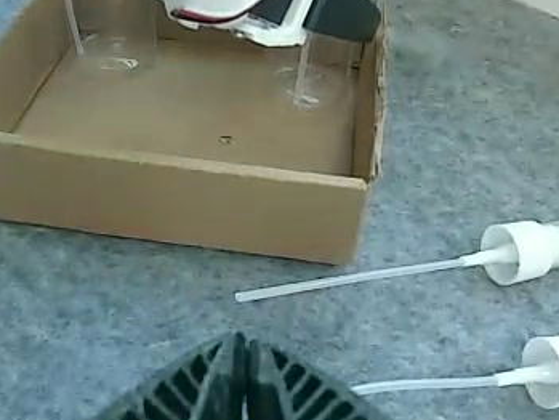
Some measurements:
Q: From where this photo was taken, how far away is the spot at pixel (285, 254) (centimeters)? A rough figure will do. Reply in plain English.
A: About 27 cm.
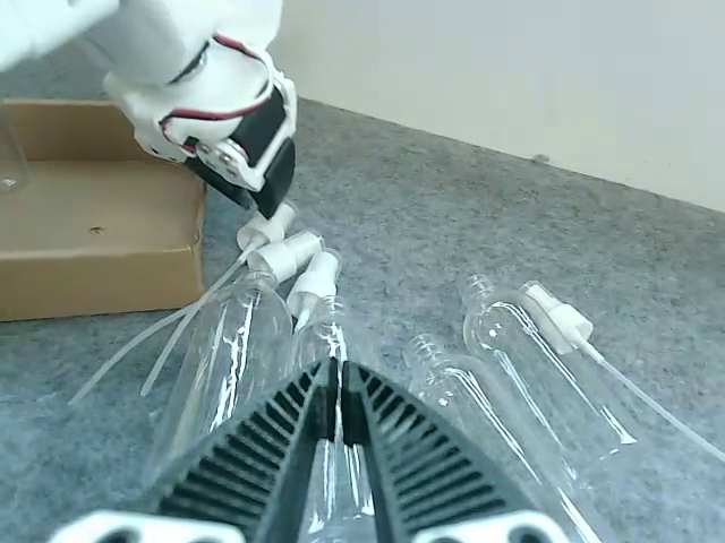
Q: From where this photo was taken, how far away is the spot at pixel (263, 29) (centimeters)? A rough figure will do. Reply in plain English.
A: About 20 cm.
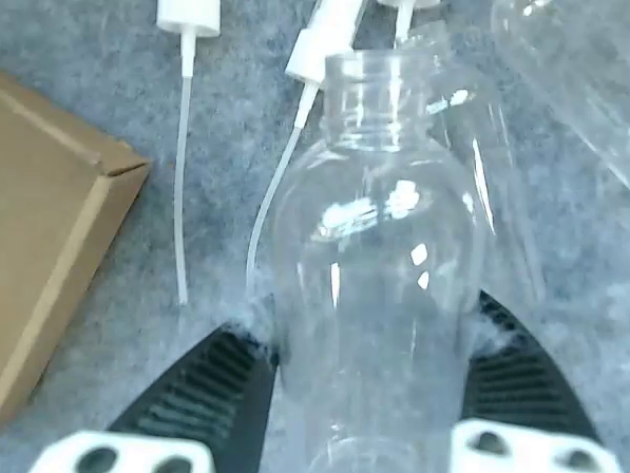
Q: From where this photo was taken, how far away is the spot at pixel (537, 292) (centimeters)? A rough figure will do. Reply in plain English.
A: About 21 cm.
